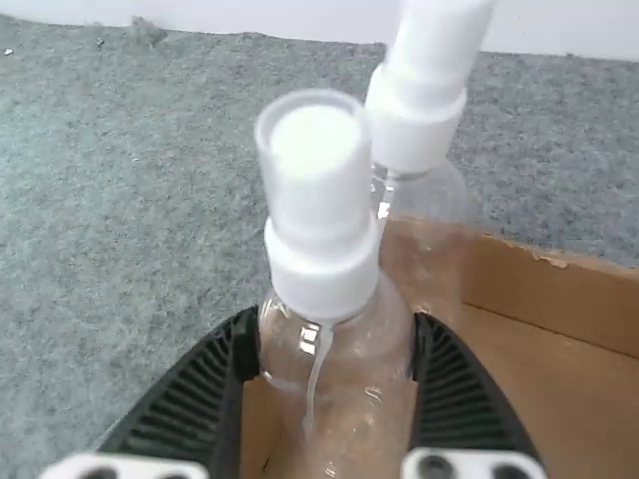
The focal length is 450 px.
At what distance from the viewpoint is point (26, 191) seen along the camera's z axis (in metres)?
0.306

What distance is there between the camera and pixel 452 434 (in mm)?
84

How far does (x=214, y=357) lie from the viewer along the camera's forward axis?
4.12 inches

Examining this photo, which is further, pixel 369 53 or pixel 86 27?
pixel 86 27

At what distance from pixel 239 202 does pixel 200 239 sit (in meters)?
0.032

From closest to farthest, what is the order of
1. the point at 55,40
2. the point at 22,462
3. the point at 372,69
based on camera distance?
the point at 22,462 → the point at 372,69 → the point at 55,40

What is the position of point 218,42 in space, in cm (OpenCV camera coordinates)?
(-9.2, -16.5, 37.7)

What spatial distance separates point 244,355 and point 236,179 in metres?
0.184

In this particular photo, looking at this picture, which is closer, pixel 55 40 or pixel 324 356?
pixel 324 356

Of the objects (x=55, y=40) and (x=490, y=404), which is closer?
(x=490, y=404)

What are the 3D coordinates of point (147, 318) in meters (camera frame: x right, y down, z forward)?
(-0.093, 0.040, 0.231)

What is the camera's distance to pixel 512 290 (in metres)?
0.179

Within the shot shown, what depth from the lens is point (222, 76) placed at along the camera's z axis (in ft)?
1.136

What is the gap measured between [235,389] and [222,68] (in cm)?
30.9

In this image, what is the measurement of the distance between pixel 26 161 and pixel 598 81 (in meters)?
0.389

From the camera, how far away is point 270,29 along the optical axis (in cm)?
36.2

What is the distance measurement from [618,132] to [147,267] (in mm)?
273

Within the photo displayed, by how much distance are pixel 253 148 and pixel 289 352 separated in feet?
0.675

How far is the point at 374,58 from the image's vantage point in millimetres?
328

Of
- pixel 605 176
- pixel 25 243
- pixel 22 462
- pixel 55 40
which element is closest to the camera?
pixel 22 462

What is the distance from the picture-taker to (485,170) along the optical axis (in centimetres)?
25.2

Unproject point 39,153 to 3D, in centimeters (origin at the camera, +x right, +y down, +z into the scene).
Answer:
(-21.1, -6.3, 32.9)

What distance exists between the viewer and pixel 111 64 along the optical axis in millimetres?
385
